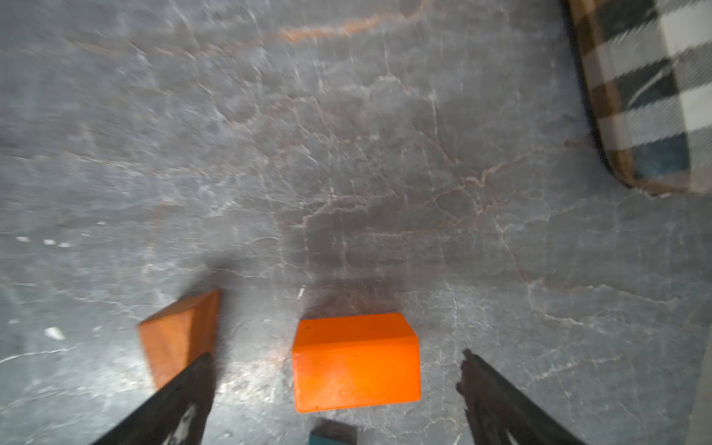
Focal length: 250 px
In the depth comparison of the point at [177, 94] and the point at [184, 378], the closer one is the point at [184, 378].
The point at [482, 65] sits 142 millimetres from the camera.
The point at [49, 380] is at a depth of 135 millimetres.
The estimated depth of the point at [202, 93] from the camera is 133 millimetres.
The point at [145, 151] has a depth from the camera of 133 millimetres.
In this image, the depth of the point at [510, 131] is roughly 144 millimetres.
